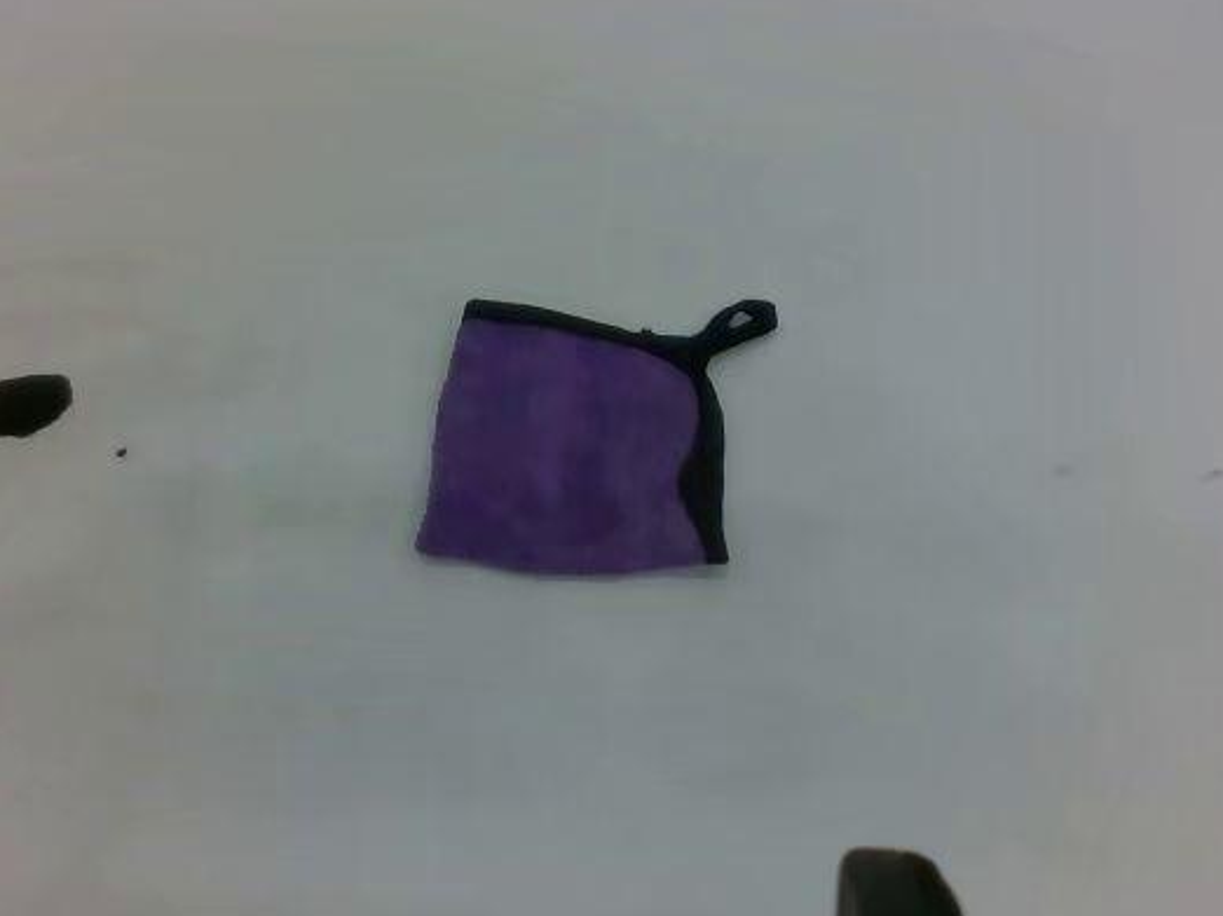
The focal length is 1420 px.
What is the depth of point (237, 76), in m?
0.674
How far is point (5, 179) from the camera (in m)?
0.642
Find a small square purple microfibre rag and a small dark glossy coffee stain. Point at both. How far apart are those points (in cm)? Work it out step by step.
Small square purple microfibre rag: pixel (579, 427), depth ≈ 57.0 cm
Small dark glossy coffee stain: pixel (17, 406), depth ≈ 58.1 cm
Gap across the image ≈ 22.8 cm
Depth gap = 58.1 - 57.0 = 1.1 cm
Distance = sqrt(gap across the image^2 + depth gap^2) = sqrt(22.8^2 + 1.1^2) = 22.8 cm
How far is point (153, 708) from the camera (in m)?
0.514
